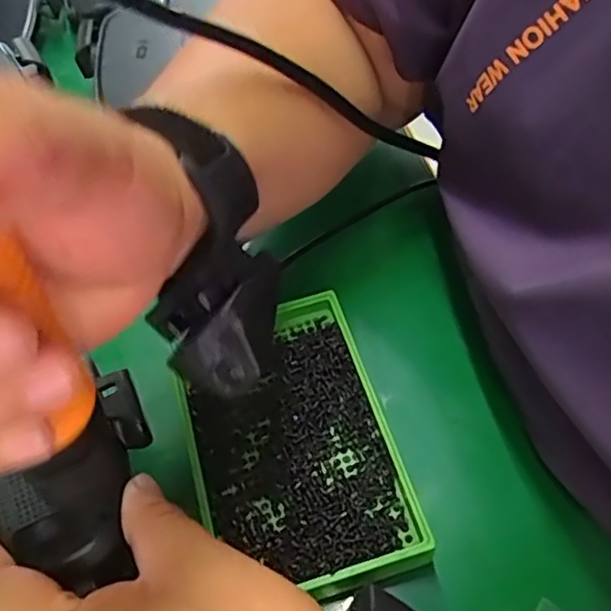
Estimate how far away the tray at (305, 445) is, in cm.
29.8
